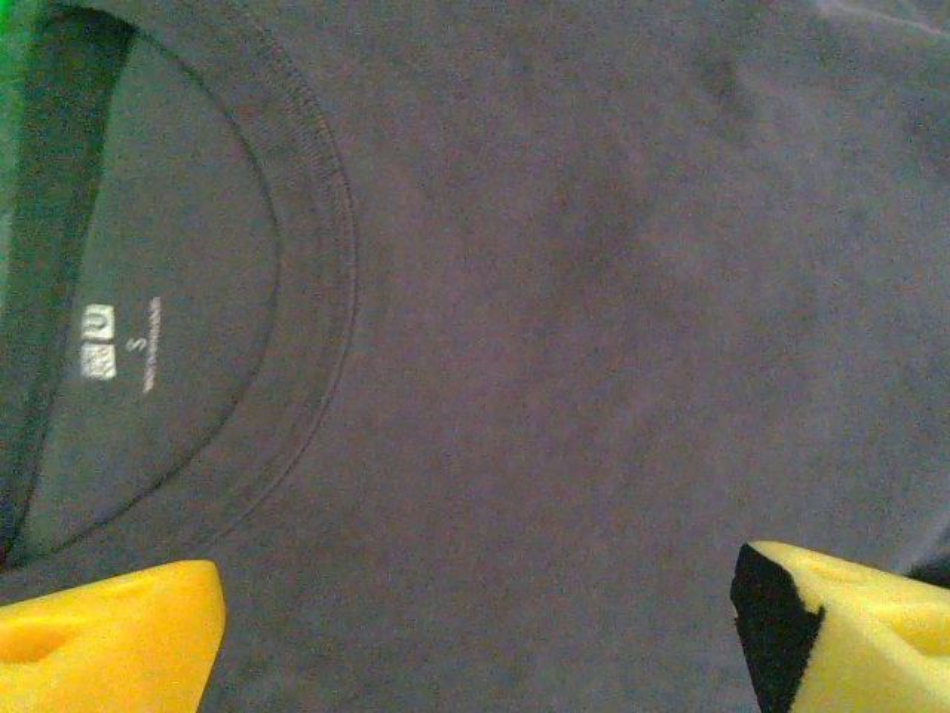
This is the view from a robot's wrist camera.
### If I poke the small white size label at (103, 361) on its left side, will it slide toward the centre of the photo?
Yes

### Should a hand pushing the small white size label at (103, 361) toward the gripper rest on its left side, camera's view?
Yes

